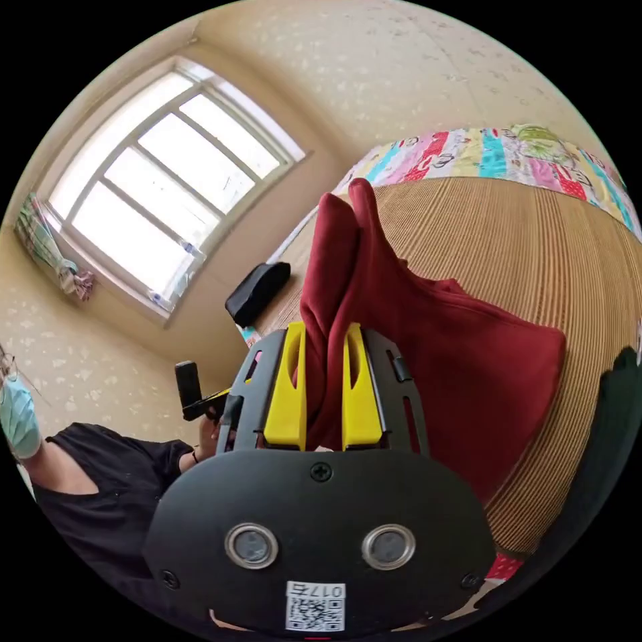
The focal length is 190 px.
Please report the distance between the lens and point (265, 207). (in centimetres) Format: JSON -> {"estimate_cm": 134.0}
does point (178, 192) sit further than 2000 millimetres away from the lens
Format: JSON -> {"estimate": false}
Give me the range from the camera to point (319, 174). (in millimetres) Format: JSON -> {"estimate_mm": 1396}
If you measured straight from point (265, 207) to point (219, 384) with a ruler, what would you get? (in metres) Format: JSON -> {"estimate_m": 1.597}
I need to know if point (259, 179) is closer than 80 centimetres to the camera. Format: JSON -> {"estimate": false}
